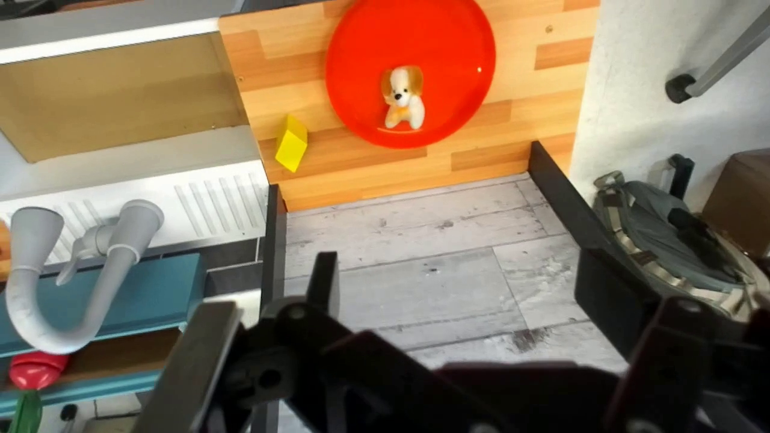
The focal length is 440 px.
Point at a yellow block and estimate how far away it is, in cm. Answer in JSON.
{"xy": [292, 144], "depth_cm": 48.6}
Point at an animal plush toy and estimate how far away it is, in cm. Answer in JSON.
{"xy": [405, 99], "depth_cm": 45.2}
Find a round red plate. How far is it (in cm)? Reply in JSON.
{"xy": [454, 55], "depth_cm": 47.7}
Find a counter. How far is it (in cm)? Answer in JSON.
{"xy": [355, 165], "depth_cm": 54.9}
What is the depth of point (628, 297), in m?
0.130
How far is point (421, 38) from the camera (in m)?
0.463
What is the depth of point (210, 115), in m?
0.567
